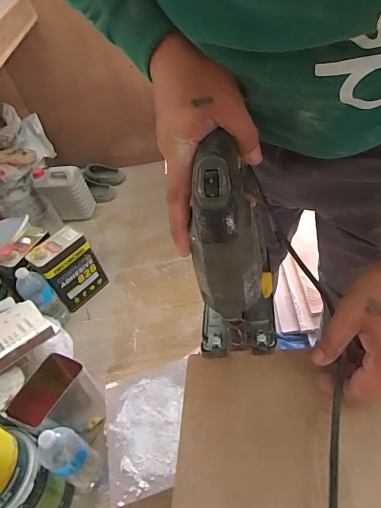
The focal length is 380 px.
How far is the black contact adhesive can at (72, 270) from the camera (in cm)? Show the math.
Edges: (46, 239), (95, 295)
Real size ≈ 24.8 cm
Size in pixels = √((95 − 46)² + (295 − 239)²) = 74 px
Depth = focal length × real size / size in pixels = 380 × 24.8 / 74 = 127.4 cm
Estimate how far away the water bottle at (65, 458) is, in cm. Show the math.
Edges: (38, 435), (100, 479)
Real size ≈ 17.0 cm
Size in pixels = √((100 − 38)² + (479 − 435)²) = 76 px
Depth = focal length × real size / size in pixels = 380 × 17.0 / 76 = 85.0 cm
